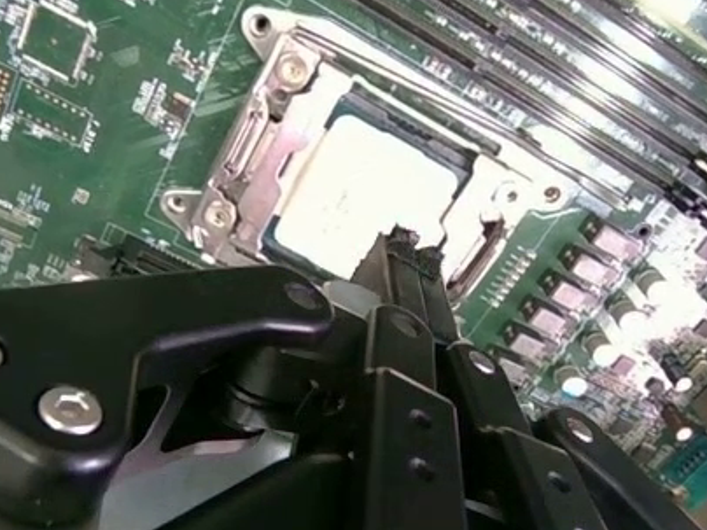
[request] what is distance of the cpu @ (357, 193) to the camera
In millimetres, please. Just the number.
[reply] 195
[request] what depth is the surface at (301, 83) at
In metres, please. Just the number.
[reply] 0.183
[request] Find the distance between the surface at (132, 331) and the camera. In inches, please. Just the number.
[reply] 3.4
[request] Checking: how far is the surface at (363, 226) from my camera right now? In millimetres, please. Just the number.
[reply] 199
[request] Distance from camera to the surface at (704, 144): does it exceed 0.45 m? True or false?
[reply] False.
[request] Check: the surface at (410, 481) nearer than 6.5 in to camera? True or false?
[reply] True.
